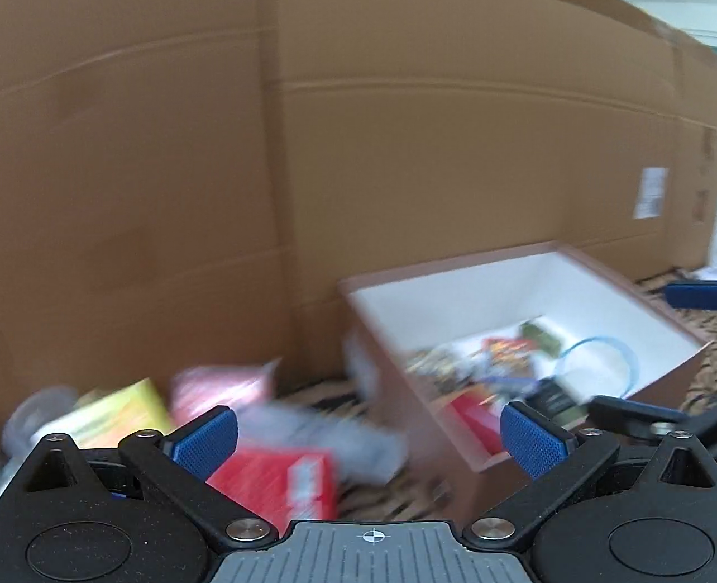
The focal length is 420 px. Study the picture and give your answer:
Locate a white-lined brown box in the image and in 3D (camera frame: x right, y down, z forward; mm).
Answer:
(516, 287), at (209, -7, 526)

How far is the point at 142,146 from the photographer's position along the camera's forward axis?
1.044ft

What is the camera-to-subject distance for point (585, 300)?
47.5 cm

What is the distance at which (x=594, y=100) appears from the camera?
1.503ft

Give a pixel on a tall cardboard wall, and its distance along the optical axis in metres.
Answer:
[298,152], 0.372 metres

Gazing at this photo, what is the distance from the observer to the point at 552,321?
1.773 ft

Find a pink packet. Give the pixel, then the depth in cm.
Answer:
(220,390), 39.1 cm

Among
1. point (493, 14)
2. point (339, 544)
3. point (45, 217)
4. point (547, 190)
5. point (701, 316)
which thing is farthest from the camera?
point (701, 316)

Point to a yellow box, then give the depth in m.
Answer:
[119,418], 0.324 m

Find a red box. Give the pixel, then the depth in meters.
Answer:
[273,479], 0.275 meters

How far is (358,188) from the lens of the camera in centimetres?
40.8

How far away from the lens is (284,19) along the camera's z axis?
1.031 feet

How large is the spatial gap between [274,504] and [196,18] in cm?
39.9

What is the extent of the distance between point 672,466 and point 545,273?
50.1 cm

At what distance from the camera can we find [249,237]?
0.392 m

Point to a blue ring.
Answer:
[600,362]

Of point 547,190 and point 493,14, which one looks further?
point 547,190

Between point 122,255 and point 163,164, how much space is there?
0.309 feet

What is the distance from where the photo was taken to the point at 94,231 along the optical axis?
1.078ft

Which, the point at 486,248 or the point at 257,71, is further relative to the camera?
the point at 486,248

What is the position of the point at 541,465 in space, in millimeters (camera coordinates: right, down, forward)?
(53, 50, 105)

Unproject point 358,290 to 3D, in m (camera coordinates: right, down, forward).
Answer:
(0.000, -0.001, 0.450)

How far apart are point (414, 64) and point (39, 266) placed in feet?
1.368
